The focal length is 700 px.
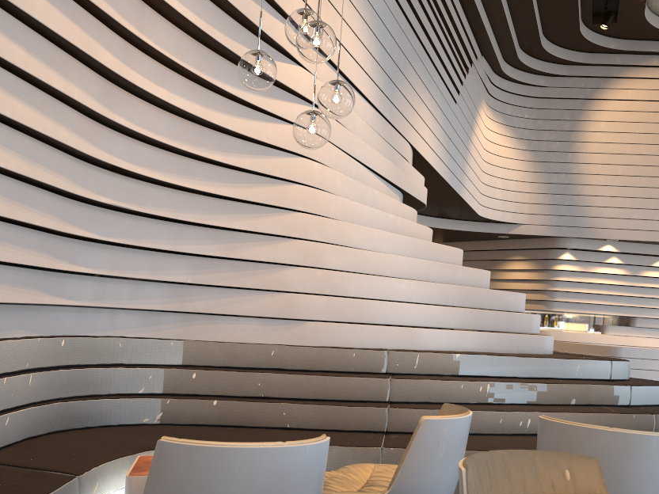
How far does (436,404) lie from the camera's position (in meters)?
4.84

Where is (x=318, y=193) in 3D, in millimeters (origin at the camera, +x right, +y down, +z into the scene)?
(-74, -360, 4826)

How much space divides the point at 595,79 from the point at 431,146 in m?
5.60

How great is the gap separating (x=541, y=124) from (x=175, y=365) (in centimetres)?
954

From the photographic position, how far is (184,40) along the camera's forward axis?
12.1 ft

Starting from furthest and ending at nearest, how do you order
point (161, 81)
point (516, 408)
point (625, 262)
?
1. point (625, 262)
2. point (516, 408)
3. point (161, 81)

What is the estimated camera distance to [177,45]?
362 centimetres

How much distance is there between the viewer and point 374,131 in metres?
5.99

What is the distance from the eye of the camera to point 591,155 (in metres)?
12.1

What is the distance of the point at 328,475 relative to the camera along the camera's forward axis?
10.6 feet

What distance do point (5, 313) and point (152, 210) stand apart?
99cm

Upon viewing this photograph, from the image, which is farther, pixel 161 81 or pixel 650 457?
pixel 161 81

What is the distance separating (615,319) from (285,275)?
10.3 m

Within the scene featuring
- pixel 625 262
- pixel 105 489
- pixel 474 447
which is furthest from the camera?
pixel 625 262

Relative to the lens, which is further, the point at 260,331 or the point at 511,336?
the point at 511,336

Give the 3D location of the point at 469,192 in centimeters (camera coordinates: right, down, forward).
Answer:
(206, -79, 1048)

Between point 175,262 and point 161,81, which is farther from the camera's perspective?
point 175,262

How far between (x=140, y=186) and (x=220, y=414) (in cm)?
148

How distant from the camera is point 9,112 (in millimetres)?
2734

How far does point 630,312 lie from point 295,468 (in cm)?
1210

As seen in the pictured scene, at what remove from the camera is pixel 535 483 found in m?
2.08

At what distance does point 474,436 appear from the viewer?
4633 mm

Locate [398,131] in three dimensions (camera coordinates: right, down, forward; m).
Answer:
(0.65, -1.08, 6.74)
